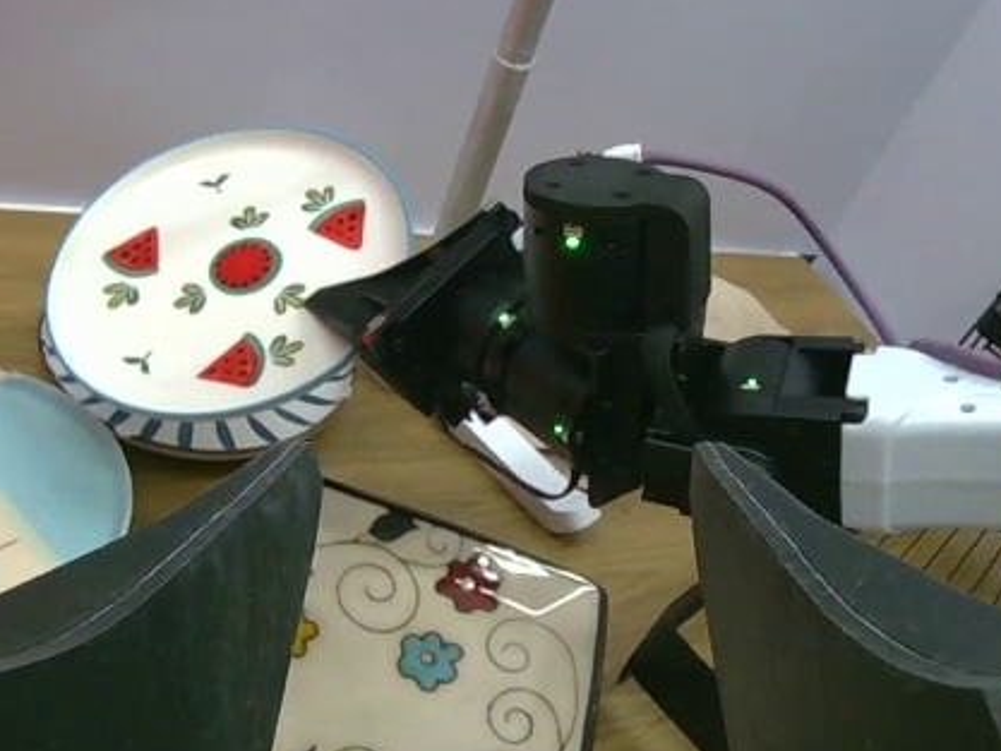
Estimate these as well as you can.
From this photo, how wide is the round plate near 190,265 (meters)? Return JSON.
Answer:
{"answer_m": 0.202}
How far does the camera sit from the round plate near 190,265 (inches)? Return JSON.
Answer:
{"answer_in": 21.1}
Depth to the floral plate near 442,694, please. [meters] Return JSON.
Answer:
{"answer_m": 0.503}
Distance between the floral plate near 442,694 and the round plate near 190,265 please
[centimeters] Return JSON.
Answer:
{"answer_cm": 27.8}
